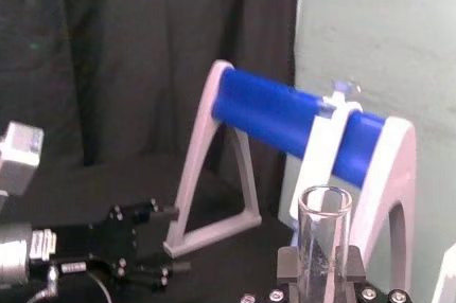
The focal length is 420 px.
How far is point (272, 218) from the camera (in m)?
0.734
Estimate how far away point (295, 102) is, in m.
0.466
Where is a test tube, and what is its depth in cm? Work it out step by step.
Pixel: (323, 203)
Opposite edges: (299, 265), (346, 265)
Size in pixels = 346 − 299 = 47 px
True size ≈ 1.6 cm
Distance = focal length × true size / size in pixels = 420 × 1.6 / 47 = 14.3 cm
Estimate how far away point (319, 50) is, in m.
0.986
